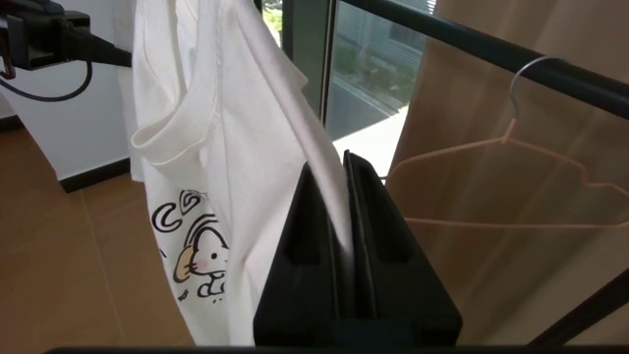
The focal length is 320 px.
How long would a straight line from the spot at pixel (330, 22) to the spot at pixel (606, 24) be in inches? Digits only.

35.8

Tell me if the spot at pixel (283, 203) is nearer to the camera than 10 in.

Yes

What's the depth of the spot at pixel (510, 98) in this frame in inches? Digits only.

20.3

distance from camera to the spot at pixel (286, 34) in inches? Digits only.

45.7

